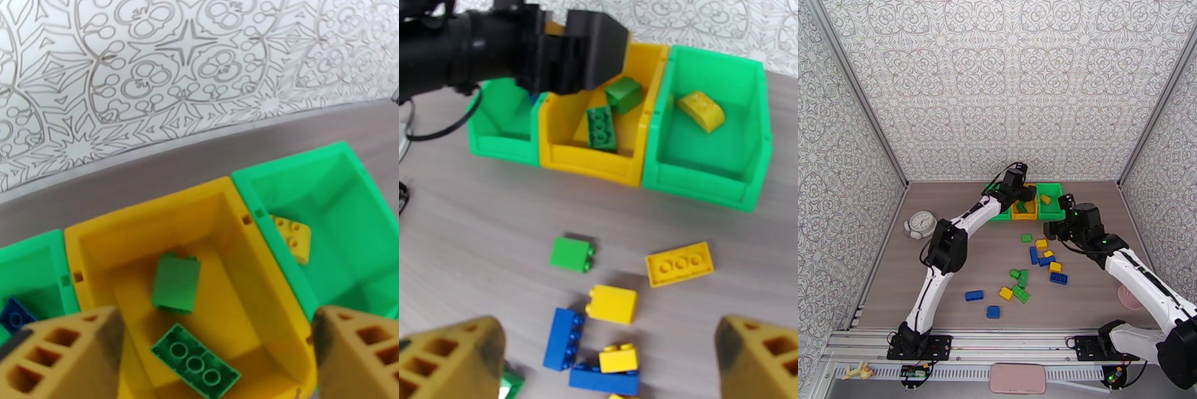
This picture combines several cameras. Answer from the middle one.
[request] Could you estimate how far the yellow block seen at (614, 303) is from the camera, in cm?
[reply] 24.8cm.
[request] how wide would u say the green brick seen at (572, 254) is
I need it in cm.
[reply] 4.2cm.
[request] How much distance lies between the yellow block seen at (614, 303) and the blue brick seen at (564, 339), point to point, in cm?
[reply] 5.9cm.
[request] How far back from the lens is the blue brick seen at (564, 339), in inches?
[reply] 9.4in.
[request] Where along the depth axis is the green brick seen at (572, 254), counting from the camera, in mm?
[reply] 291mm.
